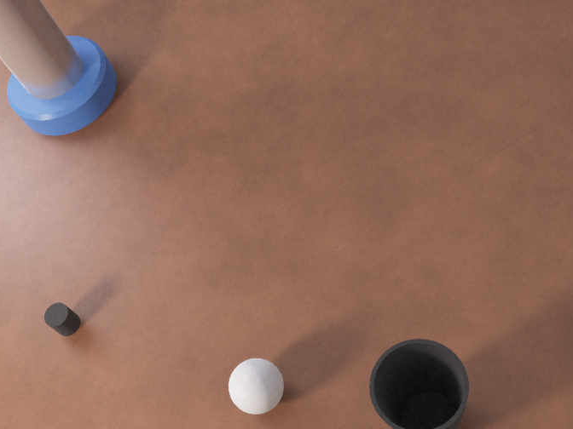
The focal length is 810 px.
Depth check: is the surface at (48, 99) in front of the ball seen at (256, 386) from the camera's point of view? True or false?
false
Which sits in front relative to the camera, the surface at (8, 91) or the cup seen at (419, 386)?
the cup seen at (419, 386)
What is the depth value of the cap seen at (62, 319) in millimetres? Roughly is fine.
~700 millimetres
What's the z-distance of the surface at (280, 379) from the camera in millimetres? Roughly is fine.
~626 millimetres
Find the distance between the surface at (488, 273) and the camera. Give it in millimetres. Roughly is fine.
~656 millimetres
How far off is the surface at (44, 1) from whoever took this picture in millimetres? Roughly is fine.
~943 millimetres
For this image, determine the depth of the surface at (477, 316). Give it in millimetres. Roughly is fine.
~641 millimetres
